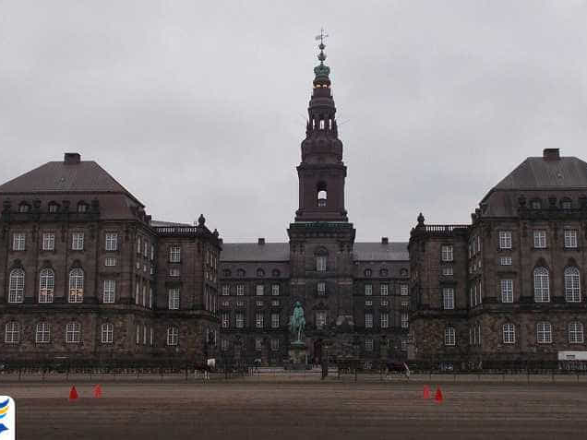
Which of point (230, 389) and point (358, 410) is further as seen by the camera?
point (230, 389)

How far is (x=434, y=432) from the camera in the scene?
2653 centimetres

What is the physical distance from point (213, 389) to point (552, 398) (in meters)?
17.9

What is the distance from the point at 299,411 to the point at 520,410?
874 cm

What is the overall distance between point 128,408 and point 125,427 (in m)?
6.08

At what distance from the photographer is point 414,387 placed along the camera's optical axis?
1865 inches

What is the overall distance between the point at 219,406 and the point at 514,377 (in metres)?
32.4

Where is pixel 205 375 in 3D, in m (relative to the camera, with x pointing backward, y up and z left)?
(-62.57, -11.76, 6.65)

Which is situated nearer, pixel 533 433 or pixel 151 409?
pixel 533 433

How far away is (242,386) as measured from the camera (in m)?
49.7

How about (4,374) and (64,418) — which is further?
(4,374)

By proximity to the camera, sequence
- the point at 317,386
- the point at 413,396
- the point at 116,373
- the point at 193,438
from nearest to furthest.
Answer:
the point at 193,438
the point at 413,396
the point at 317,386
the point at 116,373

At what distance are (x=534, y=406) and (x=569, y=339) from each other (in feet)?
154

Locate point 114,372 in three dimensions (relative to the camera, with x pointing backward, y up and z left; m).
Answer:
(-66.28, -12.15, 14.24)

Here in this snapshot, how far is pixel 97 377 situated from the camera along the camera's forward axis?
6162 centimetres

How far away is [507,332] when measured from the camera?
7965cm

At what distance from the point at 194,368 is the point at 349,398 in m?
33.7

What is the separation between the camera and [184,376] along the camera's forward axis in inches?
2499

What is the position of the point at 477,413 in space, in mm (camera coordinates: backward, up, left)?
(-31822, -7470, -7097)

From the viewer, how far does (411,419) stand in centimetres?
3003

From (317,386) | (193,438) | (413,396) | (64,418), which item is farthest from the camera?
(317,386)

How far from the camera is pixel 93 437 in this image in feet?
83.8

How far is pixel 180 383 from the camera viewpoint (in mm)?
53455
